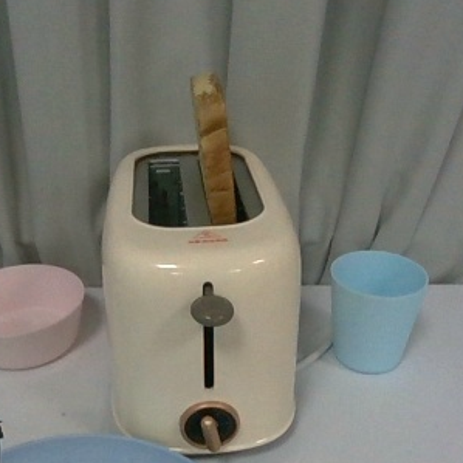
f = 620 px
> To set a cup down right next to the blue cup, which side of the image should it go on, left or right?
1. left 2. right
2
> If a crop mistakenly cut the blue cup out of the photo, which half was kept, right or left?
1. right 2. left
2
